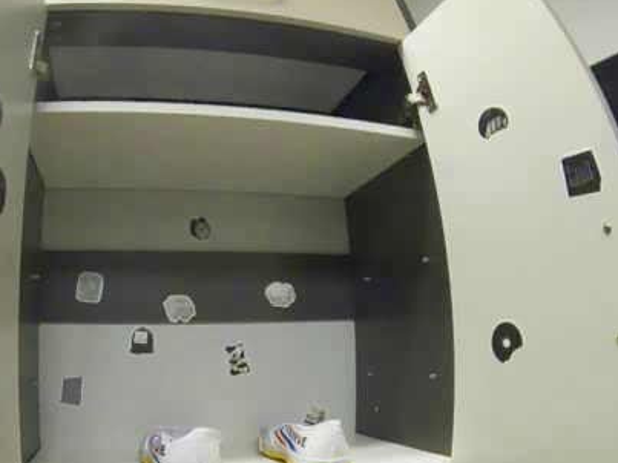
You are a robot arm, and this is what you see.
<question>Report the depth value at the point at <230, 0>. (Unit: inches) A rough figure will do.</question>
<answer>22</answer>
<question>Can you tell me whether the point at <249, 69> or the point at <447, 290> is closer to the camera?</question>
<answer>point at <447, 290></answer>
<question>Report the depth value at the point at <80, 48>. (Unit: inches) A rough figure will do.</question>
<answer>23</answer>
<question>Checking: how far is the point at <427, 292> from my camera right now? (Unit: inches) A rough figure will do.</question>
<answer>24</answer>
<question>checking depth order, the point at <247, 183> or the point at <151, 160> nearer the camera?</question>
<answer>point at <151, 160></answer>
